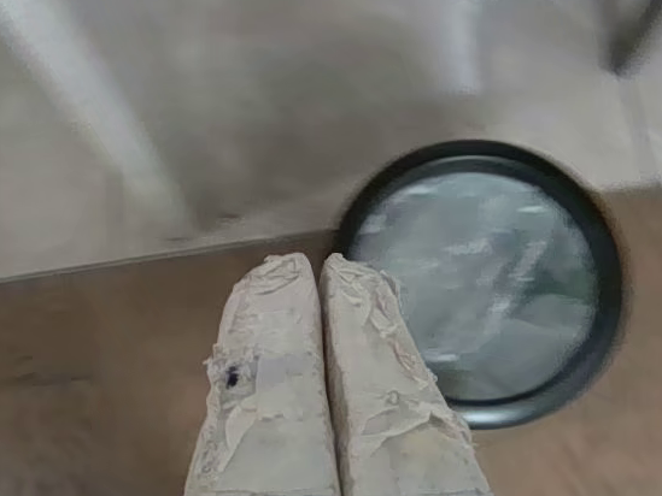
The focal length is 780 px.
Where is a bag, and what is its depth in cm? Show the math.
Pixel: (479, 275)
Edge pixels: (428, 181), (553, 376)
Size in the image = sqrt((553 - 428)^2 + (376 - 181)^2) = 232 px
Physical size: about 16.8 cm
Distance from the camera = focal length * physical size / size in the image = 780 * 16.8 / 232 = 56.5 cm
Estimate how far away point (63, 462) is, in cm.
89.7
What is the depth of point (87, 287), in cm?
93.2
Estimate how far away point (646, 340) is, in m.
0.846
